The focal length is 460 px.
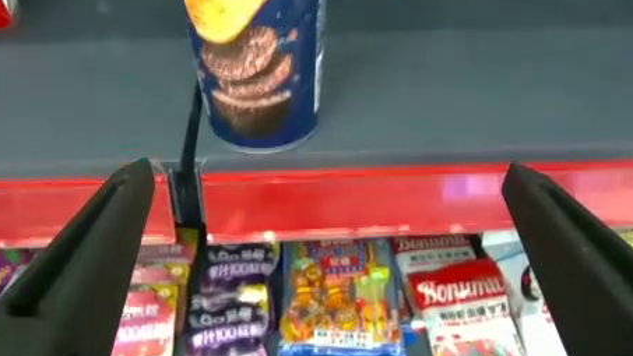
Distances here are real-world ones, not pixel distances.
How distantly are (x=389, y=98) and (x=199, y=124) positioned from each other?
12.0 cm

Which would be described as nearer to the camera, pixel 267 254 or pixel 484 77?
pixel 484 77

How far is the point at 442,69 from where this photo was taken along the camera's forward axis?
31.9cm

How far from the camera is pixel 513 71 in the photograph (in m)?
0.318

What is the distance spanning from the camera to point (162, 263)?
2.123 ft

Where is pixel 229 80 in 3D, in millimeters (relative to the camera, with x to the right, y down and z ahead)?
(-43, -47, 225)

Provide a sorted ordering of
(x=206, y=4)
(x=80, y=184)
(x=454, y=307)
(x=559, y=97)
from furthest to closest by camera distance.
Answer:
(x=454, y=307) → (x=559, y=97) → (x=80, y=184) → (x=206, y=4)

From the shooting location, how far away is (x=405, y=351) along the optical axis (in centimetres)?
58.9

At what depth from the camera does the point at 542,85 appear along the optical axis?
0.306m

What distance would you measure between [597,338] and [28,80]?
1.126 ft

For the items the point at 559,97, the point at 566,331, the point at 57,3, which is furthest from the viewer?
the point at 57,3

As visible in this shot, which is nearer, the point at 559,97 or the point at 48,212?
the point at 48,212

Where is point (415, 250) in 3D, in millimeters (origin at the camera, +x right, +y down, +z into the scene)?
(145, 109, 684)

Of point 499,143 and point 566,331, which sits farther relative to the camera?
point 499,143

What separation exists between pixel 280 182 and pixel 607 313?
176 millimetres

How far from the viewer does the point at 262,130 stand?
24.3cm

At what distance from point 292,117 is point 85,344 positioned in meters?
0.174

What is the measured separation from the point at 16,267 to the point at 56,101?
1.637 feet

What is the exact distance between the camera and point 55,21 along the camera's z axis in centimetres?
35.7

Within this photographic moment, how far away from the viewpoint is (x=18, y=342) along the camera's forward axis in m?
0.072

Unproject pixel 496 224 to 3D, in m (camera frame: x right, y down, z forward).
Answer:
(0.101, 0.027, 0.264)

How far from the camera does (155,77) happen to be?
1.008 ft

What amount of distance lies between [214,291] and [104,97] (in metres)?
0.398
